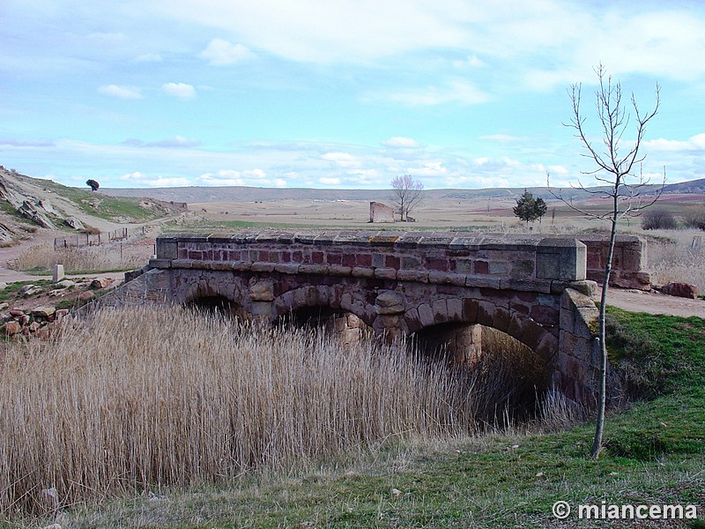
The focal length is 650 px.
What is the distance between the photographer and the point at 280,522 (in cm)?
393

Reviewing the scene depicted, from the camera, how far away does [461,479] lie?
4.55 meters

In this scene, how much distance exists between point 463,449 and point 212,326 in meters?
5.43

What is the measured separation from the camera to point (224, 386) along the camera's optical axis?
6.48 metres

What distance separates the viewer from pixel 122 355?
7977mm

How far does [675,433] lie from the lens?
449cm

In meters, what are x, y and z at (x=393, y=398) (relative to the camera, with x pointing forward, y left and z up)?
(6.86, -0.43, -1.41)

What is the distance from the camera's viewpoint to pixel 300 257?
32.8ft

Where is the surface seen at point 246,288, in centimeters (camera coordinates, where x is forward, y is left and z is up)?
(1103, 180, -41)

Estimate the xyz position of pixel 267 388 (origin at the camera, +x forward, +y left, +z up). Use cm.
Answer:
(653, 85, -124)

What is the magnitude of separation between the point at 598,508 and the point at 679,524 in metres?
0.39

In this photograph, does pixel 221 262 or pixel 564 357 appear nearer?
pixel 564 357

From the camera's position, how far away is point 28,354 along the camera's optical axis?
8594mm

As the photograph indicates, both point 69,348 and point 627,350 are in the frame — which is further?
point 69,348

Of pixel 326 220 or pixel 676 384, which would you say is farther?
pixel 326 220

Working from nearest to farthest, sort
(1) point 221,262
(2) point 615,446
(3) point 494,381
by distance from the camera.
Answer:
(2) point 615,446 < (3) point 494,381 < (1) point 221,262

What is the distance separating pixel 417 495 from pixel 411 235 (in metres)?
4.77

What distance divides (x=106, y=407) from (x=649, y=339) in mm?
5063

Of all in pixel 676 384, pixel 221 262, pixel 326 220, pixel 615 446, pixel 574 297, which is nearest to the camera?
pixel 615 446

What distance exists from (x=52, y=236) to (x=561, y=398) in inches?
1094

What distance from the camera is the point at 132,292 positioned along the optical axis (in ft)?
40.2

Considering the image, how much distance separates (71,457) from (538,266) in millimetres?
4989

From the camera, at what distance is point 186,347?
8.62 metres
